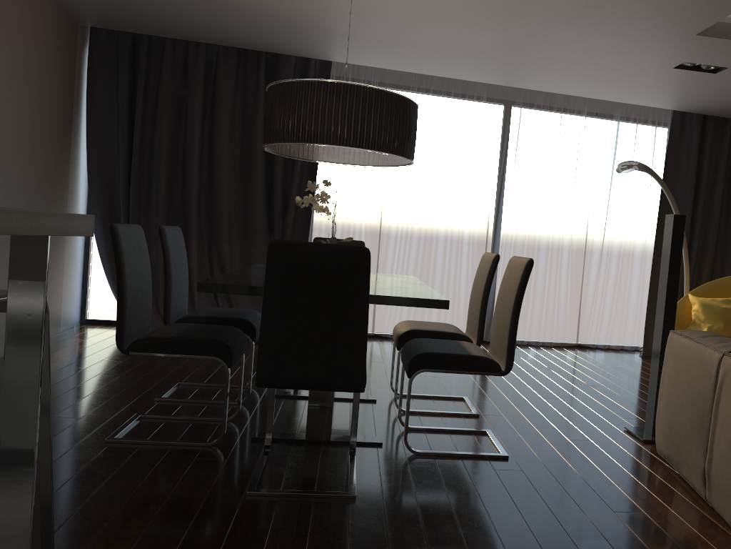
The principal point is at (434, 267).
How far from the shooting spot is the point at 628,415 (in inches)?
158

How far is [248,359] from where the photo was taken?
475 centimetres

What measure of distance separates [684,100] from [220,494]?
5248mm

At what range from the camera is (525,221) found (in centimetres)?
644

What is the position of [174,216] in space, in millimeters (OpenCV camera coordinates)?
(-2295, -452, 5543)

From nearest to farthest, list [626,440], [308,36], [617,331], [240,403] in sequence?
[240,403], [626,440], [308,36], [617,331]

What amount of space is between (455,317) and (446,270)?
0.49 meters

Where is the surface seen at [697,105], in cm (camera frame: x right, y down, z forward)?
(249, -154, 596)

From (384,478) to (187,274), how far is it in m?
1.91

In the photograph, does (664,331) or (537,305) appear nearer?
(664,331)

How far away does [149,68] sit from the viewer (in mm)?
5462

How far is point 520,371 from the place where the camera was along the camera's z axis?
518 cm

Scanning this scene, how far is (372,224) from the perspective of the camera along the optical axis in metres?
6.12

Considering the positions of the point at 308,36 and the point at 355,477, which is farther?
the point at 308,36

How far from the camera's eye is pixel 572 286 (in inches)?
262

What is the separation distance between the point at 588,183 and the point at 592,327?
1.54 meters

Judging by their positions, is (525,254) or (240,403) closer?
(240,403)

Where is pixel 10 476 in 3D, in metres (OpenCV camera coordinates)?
(-0.81, 0.40, 1.20)

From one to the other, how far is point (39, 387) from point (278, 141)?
204 cm

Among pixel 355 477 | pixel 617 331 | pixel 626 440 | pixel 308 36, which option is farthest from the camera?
pixel 617 331

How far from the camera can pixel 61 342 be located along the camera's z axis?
187 inches

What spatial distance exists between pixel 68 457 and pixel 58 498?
42cm

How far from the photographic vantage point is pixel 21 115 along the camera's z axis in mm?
4188
